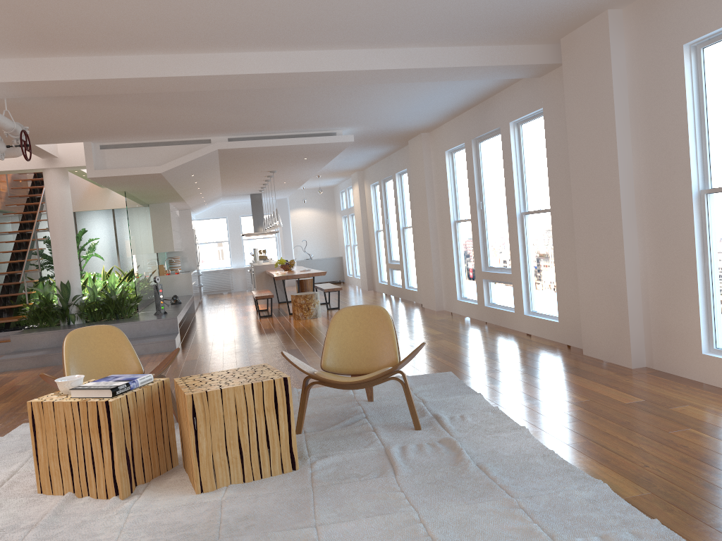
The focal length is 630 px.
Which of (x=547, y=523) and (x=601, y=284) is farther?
(x=601, y=284)

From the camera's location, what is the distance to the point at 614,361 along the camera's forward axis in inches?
203

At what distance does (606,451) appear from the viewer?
3260 millimetres

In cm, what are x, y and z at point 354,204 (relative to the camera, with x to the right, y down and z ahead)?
(-16, -155, 1471)

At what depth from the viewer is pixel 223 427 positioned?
3.22 metres

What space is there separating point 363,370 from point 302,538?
5.92ft

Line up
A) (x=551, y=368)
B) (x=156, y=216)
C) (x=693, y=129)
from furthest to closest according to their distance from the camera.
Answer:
(x=156, y=216) > (x=551, y=368) > (x=693, y=129)

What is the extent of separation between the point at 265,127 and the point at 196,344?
9.86 ft

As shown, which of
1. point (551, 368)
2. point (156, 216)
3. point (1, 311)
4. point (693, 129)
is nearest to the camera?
point (693, 129)

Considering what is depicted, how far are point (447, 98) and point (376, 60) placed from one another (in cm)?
203

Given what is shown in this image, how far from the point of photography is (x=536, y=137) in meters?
6.54

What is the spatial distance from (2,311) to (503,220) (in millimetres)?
7346

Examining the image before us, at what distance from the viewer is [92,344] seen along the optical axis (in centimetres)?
472

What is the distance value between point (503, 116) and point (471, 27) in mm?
2172

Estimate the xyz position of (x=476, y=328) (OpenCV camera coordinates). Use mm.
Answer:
(1397, 705, 7578)

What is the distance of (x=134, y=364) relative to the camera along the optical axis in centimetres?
474

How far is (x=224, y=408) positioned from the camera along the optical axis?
10.6ft

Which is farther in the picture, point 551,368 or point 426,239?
point 426,239

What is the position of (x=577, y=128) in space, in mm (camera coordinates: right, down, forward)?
(1853, -1218, 5361)

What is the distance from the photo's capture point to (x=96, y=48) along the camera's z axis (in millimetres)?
4630

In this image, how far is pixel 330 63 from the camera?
5.20 meters

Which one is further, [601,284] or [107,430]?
[601,284]

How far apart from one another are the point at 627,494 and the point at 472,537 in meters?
0.77
